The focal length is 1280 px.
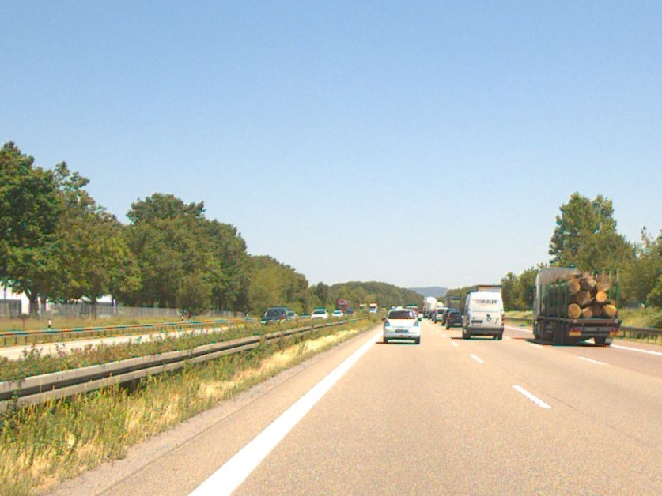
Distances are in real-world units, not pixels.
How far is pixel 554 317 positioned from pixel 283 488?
55103 millimetres

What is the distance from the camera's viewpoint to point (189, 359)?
2386 centimetres

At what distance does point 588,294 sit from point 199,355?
1412 inches

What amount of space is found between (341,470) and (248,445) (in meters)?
2.39

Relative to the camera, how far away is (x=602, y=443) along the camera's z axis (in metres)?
14.7

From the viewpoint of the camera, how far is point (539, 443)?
14.7 meters

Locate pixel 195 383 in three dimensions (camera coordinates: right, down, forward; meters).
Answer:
(-2.27, 2.18, 21.66)

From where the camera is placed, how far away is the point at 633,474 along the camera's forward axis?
39.2 feet

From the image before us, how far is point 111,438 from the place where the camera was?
13.9 m

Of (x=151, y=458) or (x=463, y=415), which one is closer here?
(x=151, y=458)

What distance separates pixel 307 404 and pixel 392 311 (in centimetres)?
3616

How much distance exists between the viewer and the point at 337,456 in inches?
528

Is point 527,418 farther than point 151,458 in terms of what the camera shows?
Yes

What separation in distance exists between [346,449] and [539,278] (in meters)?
58.4

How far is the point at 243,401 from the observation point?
863 inches

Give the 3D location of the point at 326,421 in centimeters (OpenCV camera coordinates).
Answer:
(-6, 230, 1777)

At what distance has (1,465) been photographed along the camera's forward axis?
1089 cm

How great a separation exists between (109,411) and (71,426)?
1.81 metres

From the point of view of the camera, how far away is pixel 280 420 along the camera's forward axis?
57.8 feet

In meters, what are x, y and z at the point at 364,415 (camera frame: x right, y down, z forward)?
(0.49, 2.35, 18.73)
